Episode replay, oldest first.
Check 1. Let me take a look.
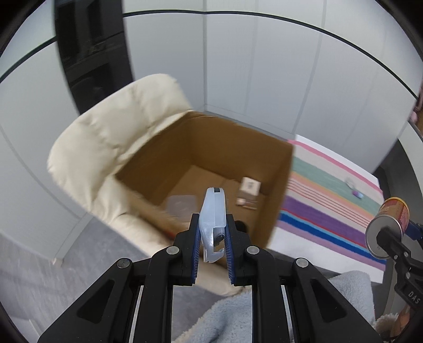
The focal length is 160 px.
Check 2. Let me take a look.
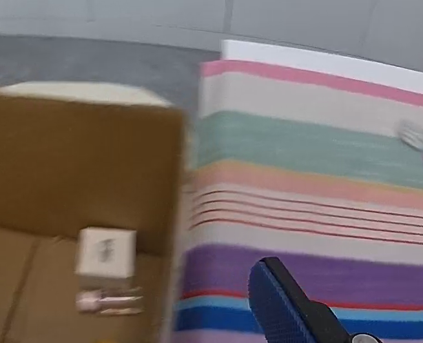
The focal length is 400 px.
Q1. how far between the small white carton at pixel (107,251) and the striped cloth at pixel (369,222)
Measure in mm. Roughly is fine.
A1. 296

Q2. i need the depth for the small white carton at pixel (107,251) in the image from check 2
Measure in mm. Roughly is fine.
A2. 374

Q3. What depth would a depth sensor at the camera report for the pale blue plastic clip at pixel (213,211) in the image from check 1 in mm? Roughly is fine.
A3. 104

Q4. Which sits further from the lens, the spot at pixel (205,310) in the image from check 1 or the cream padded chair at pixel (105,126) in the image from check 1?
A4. spot at pixel (205,310) in the image from check 1

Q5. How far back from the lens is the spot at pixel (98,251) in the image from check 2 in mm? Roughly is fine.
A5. 371

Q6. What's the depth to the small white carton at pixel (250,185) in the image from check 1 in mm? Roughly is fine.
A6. 470

